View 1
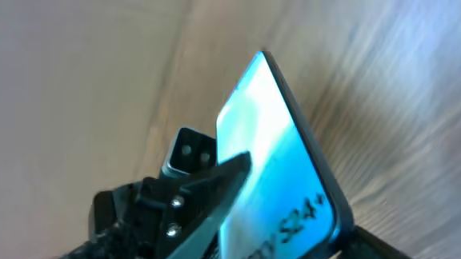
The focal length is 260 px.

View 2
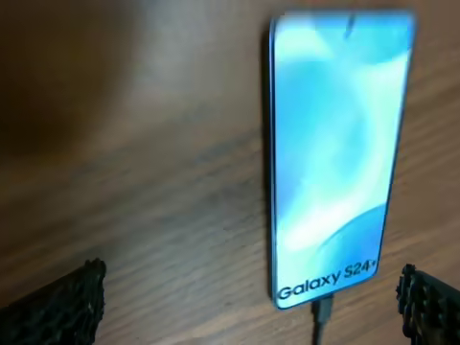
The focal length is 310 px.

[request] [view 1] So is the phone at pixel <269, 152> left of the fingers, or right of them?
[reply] right
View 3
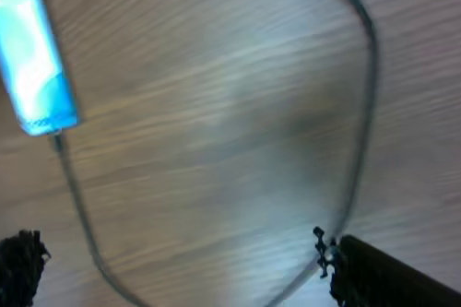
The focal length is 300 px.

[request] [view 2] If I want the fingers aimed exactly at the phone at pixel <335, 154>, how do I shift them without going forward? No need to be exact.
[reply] 4 centimetres to the right; 1 centimetre up
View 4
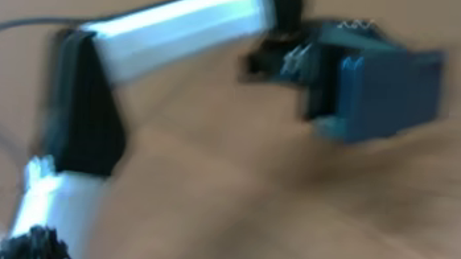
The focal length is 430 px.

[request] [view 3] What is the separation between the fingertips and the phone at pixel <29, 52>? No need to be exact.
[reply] 30 centimetres
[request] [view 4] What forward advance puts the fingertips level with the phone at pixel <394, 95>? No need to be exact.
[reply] 27 centimetres
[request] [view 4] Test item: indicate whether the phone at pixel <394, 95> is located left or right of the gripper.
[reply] right
